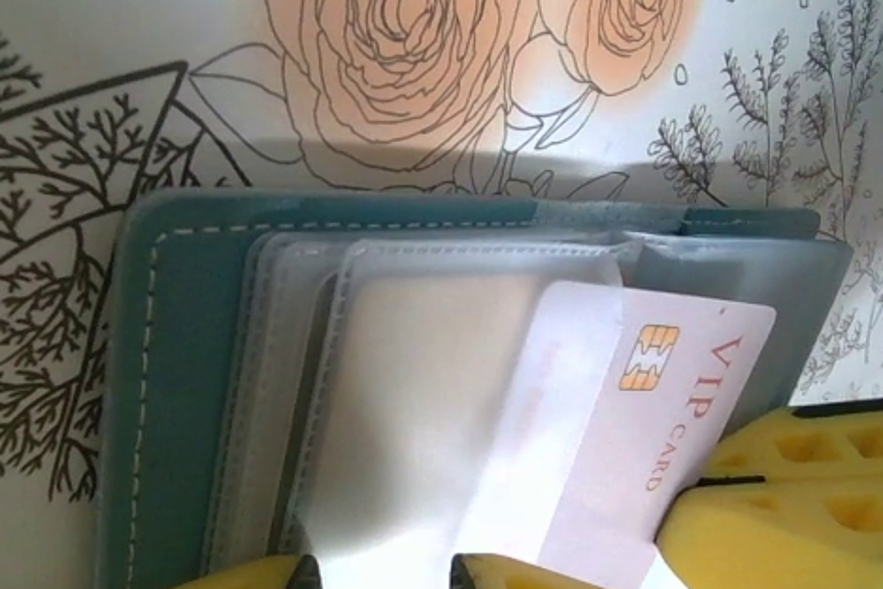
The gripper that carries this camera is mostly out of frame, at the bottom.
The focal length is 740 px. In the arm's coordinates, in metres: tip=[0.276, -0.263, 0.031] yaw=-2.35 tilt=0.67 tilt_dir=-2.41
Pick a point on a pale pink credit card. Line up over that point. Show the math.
Pale pink credit card: pixel (685, 357)
Going straight down, the gripper lands at: (355, 561)
Error right in the picture ~ 0.062 m
Error up in the picture ~ 0.012 m
Picture right, in the arm's axes = (cos(yaw), sin(yaw)) = (cos(-2.35), sin(-2.35)) = (-0.703, -0.711)
Picture up, in the arm's axes = (-sin(yaw), cos(yaw)) = (0.711, -0.703)
Move = error right * picture right + error up * picture up = 0.062 * (-0.703, -0.711) + 0.012 * (0.711, -0.703) = (-0.035, -0.053) m
New position = tip + move = (0.276, -0.263) + (-0.035, -0.053) = (0.241, -0.316) m
Distance to move = sqrt((-0.035)**2 + (-0.053)**2) = 0.064 m
Lined up before moving (within 0.02 m)? 0.064 >= 0.02, so no
